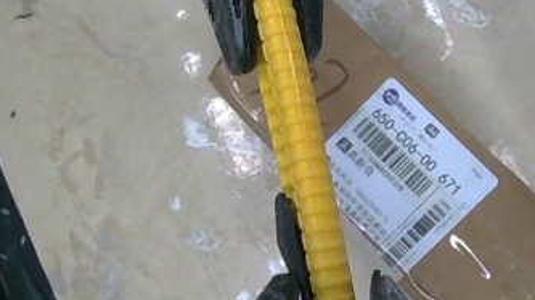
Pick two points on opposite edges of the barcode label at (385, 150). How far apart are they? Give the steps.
Physical size ≈ 4.8 cm
Edge pixels: (359, 124), (427, 192)
Size in pixels = √((427 - 359)² + (192 - 124)²) = 96 px
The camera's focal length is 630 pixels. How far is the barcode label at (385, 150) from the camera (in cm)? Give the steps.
Distance = focal length × physical size / size in pixels = 630 × 4.8 / 96 = 31.5 cm
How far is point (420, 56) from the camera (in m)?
0.38
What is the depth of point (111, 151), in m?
0.42
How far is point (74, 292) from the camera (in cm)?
42.7
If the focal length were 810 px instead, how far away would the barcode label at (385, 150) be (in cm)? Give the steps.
Distance = focal length × physical size / size in pixels = 810 × 4.8 / 96 = 40.5 cm
